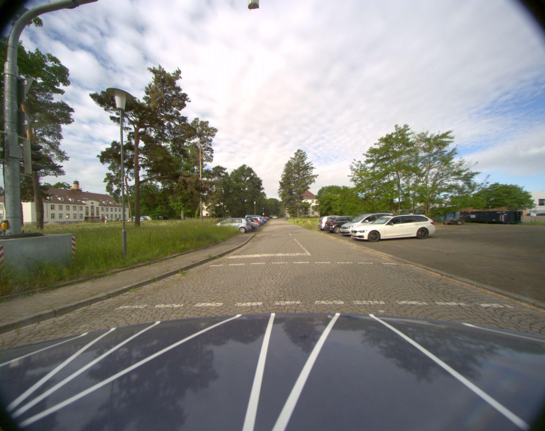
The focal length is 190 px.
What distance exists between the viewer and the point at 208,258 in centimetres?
763

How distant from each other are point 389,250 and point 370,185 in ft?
42.9

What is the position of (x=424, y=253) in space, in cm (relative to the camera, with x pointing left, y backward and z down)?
(-613, -777, 146)

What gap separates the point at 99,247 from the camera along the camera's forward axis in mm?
6315

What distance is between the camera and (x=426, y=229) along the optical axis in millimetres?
10706

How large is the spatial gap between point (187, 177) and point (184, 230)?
28.1ft

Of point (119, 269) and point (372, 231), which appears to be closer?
point (119, 269)

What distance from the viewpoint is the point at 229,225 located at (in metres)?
14.9

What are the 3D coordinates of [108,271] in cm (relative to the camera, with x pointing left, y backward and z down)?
(460, -535, 151)

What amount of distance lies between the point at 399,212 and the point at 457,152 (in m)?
8.08

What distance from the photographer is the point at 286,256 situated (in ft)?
26.0

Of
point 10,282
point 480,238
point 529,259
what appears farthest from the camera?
point 480,238

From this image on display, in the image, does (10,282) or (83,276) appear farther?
(83,276)

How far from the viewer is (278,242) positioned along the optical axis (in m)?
12.0

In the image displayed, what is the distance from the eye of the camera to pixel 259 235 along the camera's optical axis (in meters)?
17.1

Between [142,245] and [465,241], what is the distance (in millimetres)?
15095

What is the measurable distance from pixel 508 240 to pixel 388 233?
561 cm

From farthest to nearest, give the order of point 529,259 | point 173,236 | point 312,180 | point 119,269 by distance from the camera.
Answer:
point 312,180
point 173,236
point 529,259
point 119,269

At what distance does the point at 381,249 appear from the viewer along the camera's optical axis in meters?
9.13

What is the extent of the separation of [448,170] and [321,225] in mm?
13800

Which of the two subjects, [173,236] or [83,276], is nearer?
[83,276]

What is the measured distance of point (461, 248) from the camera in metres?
8.32

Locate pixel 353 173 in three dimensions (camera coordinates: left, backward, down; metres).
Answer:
(-8.11, -19.31, -4.40)
